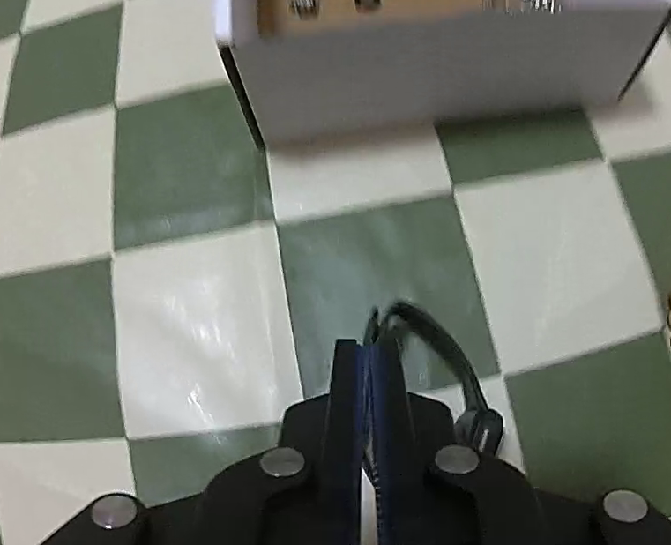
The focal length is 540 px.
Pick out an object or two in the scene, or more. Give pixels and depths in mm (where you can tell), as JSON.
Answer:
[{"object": "open white box", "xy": [427, 71], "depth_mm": 198}, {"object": "black cord bracelet", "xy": [444, 345]}, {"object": "green-and-cream checkered cloth", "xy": [143, 230], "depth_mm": 230}]

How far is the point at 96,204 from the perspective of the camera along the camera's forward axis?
23.6 centimetres

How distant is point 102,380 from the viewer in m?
0.212

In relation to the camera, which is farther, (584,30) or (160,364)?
(160,364)

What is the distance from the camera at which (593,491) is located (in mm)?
185

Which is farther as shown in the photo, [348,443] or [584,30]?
[584,30]

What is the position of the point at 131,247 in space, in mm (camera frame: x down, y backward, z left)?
(-10, -228, 90)

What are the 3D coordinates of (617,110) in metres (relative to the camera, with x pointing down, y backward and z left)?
(-0.077, -0.232, -0.139)

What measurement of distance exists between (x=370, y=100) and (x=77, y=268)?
150mm

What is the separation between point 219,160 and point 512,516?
0.673 ft

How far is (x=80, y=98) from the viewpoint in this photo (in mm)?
256

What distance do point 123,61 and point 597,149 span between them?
9.74 inches

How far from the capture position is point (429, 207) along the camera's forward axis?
0.734ft

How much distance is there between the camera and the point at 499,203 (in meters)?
0.222

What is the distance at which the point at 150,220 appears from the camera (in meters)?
0.232

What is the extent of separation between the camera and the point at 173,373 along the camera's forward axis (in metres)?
0.211

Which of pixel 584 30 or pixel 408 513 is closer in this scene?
pixel 408 513

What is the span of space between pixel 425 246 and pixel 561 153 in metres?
0.079
